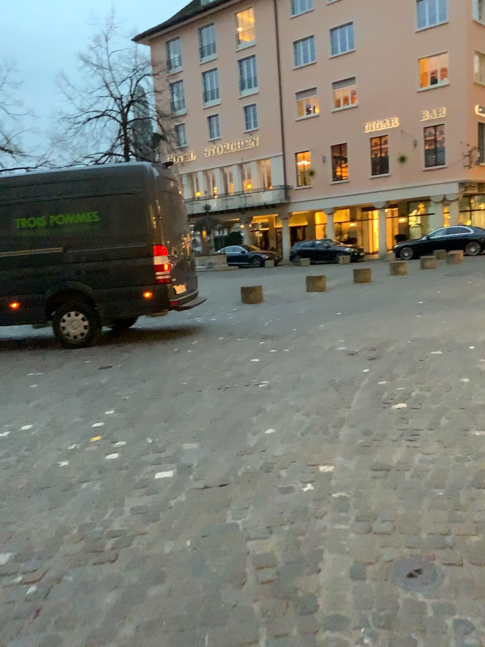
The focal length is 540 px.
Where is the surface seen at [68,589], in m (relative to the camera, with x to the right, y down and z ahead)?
(-0.71, 1.12, 2.19)

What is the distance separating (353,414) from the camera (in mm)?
4051

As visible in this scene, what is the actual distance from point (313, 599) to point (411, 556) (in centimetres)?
49

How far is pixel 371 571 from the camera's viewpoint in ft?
6.99

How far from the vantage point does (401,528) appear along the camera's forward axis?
2420mm

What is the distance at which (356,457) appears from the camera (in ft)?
10.7

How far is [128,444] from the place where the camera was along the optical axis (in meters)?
3.80

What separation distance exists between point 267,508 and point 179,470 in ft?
2.53

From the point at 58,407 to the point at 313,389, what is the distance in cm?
231

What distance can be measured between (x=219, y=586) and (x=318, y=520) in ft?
2.07

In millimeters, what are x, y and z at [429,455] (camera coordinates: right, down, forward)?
(1125, 829, 3205)

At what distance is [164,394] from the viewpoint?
5.00 m

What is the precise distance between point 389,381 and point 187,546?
9.47ft

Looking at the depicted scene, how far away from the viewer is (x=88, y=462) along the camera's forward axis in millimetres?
3545

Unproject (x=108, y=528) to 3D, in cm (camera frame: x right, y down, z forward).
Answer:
(-66, 105, 266)

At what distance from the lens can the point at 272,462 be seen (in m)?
3.29

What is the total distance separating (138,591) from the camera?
213 cm
